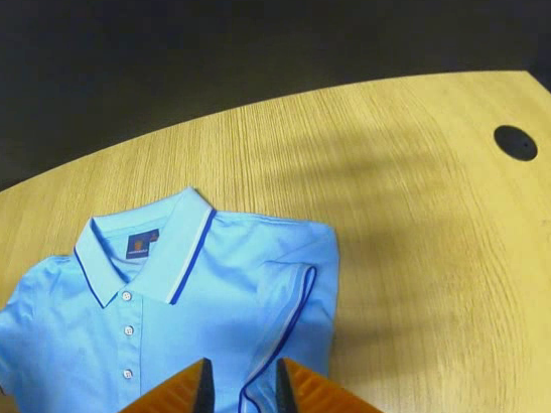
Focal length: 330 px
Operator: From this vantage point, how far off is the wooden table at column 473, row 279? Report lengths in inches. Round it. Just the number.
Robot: 8
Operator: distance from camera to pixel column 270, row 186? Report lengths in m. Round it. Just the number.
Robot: 0.30
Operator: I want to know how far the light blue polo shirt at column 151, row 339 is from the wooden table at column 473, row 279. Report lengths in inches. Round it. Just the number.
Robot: 10
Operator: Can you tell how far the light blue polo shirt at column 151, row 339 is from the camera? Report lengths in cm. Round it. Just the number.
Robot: 23
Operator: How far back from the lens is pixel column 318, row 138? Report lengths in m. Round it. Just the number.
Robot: 0.31
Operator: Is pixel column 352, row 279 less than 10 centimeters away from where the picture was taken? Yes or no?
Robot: No
